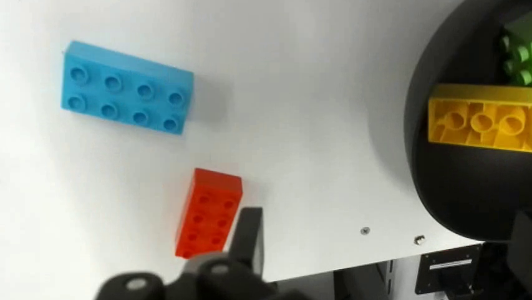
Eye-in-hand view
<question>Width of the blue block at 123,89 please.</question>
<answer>Somewhere near 1.4 inches.</answer>
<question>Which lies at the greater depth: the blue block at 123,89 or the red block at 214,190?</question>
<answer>I'd go with the red block.</answer>
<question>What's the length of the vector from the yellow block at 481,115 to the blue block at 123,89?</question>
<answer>roughly 8.1 inches</answer>
